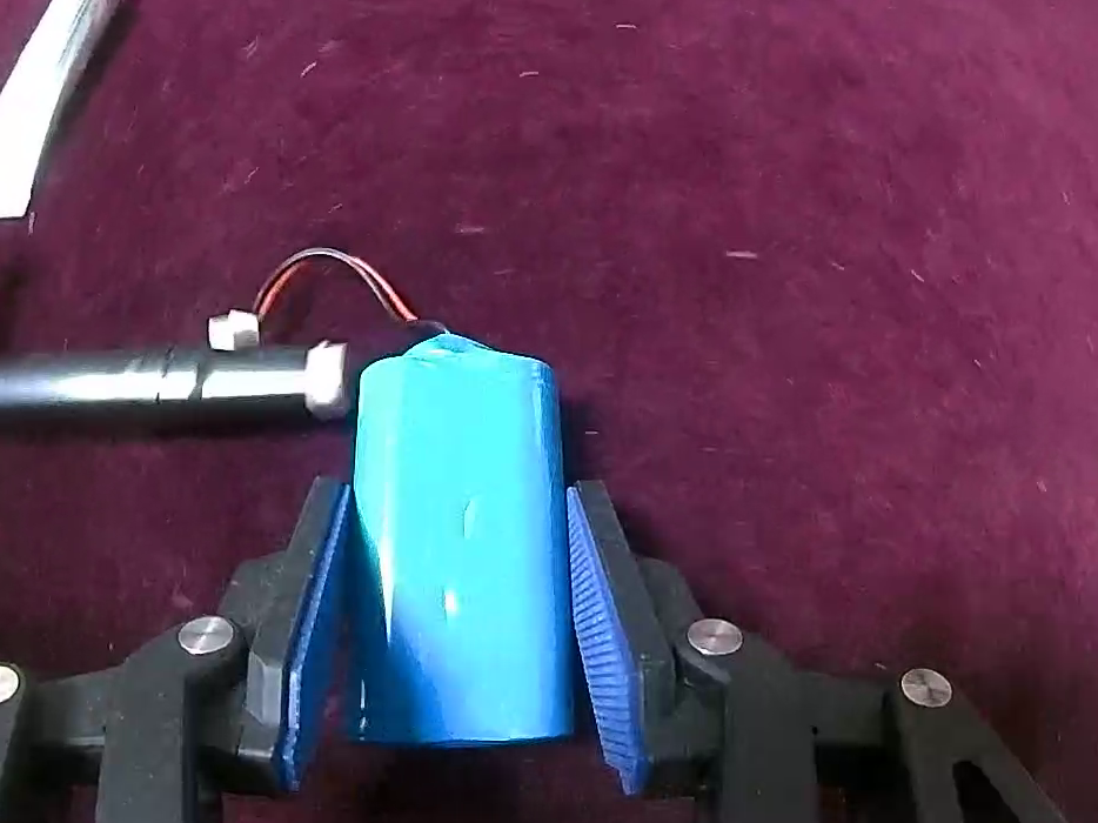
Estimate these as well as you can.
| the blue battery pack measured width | 3.2 centimetres |
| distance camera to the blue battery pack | 11.0 centimetres |
